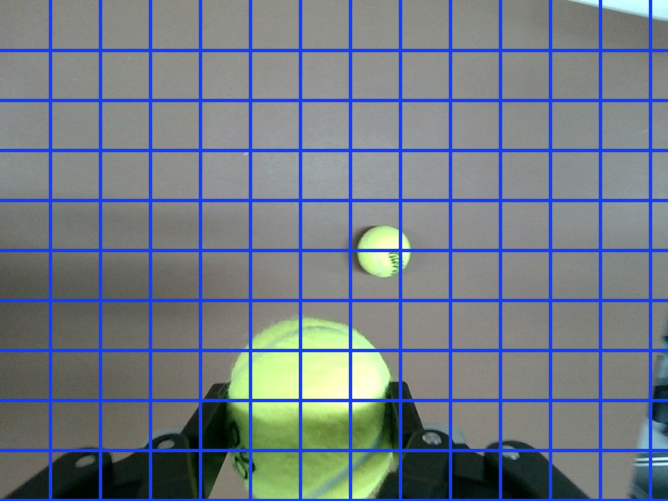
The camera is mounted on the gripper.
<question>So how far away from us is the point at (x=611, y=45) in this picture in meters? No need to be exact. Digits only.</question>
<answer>0.59</answer>
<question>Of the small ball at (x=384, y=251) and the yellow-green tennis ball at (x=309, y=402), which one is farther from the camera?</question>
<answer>small ball</answer>
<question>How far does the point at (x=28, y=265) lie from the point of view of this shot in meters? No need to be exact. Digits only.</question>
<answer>0.49</answer>
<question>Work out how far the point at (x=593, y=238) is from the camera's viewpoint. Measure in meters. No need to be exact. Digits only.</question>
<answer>0.63</answer>
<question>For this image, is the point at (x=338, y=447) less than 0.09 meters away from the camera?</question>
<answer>No.</answer>
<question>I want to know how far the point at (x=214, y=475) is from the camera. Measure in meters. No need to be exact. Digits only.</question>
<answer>0.13</answer>
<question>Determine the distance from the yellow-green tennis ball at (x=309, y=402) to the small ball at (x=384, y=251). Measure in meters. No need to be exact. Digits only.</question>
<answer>0.39</answer>
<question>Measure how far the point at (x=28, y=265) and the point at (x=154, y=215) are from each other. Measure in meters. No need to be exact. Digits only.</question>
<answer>0.16</answer>
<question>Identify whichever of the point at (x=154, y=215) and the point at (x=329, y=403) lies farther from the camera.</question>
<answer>point at (x=154, y=215)</answer>
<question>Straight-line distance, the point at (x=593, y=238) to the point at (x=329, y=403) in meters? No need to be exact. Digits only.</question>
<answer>0.65</answer>
